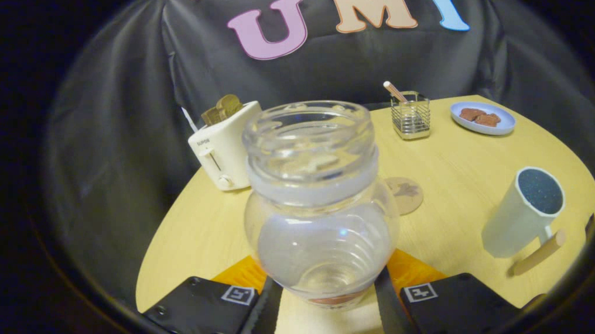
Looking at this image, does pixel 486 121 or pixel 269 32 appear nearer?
pixel 486 121

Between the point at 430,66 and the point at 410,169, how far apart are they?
0.562m

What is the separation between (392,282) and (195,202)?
1.543ft

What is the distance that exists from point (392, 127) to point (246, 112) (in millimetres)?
359

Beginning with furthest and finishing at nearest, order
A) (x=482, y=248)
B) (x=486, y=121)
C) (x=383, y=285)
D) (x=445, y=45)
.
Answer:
1. (x=445, y=45)
2. (x=486, y=121)
3. (x=482, y=248)
4. (x=383, y=285)

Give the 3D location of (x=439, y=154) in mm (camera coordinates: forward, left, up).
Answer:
(304, -278, 29)

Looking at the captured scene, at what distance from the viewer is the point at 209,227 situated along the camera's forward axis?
0.329 m

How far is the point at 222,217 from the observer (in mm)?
346

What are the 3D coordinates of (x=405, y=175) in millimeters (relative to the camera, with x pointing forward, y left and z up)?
(292, -184, -16)

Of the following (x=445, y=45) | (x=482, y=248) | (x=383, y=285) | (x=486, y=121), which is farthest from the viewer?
(x=445, y=45)

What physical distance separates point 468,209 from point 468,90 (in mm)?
713

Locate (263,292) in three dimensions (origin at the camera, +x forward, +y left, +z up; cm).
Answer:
(7.8, 2.2, -7.3)

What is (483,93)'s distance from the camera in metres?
0.474

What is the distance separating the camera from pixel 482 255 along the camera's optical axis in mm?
122

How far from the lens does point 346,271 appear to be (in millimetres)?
74

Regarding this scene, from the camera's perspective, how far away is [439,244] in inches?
6.68

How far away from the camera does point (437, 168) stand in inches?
10.89

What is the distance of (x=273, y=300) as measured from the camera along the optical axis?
0.260ft

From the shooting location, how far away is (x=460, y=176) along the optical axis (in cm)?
23.6

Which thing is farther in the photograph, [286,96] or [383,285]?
[286,96]

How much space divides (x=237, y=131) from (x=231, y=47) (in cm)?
47.6

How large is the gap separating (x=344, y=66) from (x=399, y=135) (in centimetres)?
36.1

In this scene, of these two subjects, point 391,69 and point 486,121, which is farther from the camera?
point 391,69
